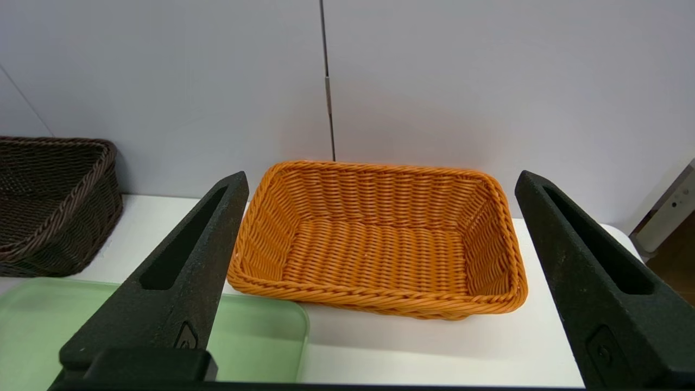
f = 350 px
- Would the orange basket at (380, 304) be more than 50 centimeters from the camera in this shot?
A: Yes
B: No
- B
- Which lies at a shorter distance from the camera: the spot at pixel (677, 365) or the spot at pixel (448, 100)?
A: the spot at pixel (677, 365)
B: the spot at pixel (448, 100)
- A
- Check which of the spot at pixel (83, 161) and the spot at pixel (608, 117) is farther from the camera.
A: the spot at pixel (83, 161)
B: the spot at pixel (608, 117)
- A
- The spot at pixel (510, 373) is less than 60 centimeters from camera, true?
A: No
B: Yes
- B
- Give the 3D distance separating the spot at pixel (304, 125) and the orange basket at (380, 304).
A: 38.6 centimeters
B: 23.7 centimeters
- B
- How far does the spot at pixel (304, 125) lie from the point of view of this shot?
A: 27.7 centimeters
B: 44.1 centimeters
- B
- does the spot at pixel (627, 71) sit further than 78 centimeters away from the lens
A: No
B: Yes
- A
